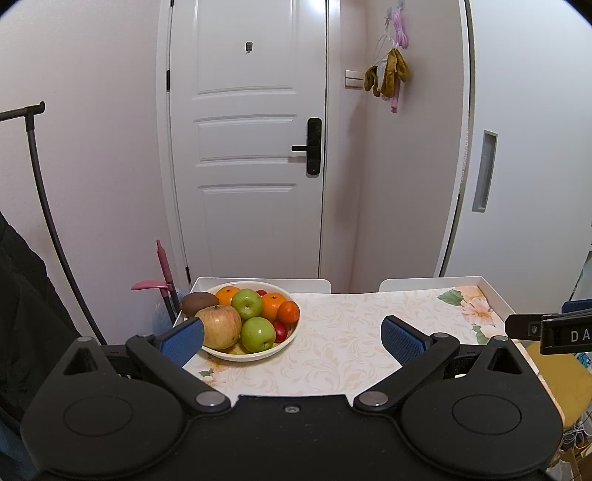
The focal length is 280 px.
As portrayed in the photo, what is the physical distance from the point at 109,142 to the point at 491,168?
1203mm

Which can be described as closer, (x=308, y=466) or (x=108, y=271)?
(x=308, y=466)

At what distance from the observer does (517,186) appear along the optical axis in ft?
1.737

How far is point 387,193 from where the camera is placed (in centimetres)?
98.2

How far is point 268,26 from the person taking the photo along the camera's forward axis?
0.964 m

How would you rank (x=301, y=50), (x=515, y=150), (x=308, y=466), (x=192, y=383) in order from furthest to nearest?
(x=301, y=50) → (x=515, y=150) → (x=192, y=383) → (x=308, y=466)

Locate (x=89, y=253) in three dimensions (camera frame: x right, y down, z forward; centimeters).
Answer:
(-67.3, -1.1, 73.4)

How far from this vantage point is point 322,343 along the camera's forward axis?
0.446 metres

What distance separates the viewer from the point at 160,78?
41.02 inches

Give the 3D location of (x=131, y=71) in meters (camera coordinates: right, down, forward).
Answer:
(-0.674, -0.774, 0.815)

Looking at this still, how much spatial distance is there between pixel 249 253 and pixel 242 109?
766 millimetres

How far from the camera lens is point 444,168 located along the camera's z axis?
0.567 metres

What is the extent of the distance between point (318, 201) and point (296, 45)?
2.647ft

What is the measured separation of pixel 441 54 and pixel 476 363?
0.727m

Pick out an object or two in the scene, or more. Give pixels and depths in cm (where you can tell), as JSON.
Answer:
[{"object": "large red-yellow apple", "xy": [220, 325], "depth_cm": 37.1}, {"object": "black rack", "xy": [45, 207]}, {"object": "white door", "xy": [252, 148], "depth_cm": 125.3}, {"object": "brown kiwi", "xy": [198, 302], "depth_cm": 42.8}, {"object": "white bowl", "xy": [290, 337], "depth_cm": 41.0}]

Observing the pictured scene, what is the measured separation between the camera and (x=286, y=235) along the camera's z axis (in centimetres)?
146.5

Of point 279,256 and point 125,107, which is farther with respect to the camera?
point 279,256

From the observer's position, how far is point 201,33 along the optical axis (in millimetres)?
960
